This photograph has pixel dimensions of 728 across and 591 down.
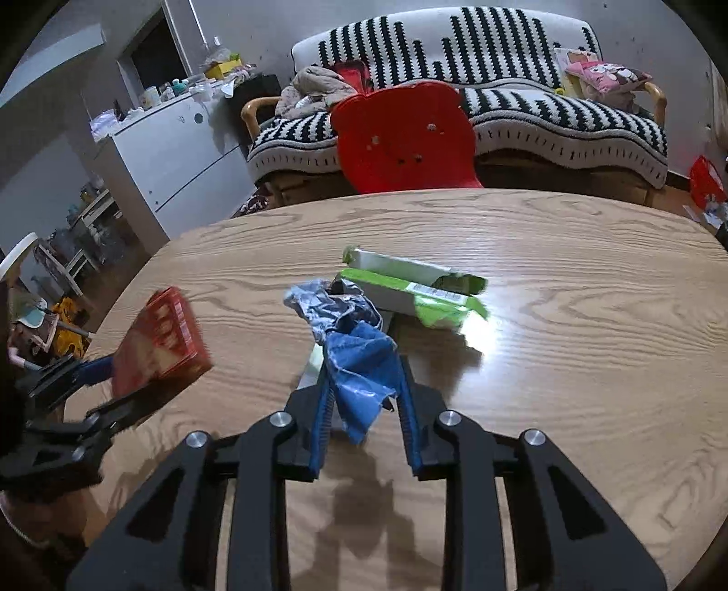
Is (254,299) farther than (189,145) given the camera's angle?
No

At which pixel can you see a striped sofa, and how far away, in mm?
(501,81), 844 mm

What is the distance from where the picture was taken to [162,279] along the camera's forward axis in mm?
420

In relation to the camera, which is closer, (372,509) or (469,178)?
(372,509)

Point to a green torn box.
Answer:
[419,291]

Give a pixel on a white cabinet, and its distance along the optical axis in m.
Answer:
(172, 154), 1.020 m

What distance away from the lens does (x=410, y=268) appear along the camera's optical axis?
0.20 m

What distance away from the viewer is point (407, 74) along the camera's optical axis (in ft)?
3.22

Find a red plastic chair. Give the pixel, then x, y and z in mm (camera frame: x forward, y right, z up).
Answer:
[401,136], at (598, 90, 387)

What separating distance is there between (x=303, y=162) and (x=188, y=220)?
724 millimetres

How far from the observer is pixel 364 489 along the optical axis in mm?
146

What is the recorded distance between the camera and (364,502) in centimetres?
14.0

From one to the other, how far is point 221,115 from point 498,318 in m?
1.78

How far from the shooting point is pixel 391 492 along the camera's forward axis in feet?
0.46

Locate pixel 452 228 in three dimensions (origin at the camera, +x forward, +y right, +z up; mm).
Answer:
(295, 99, 75)

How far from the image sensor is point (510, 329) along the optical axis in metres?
0.20

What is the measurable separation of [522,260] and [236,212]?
1648 mm

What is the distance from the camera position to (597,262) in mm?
210

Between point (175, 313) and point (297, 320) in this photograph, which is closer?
point (175, 313)

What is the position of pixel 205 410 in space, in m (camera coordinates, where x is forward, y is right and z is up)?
(0.213, -0.147, -0.106)

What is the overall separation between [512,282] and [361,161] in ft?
1.65
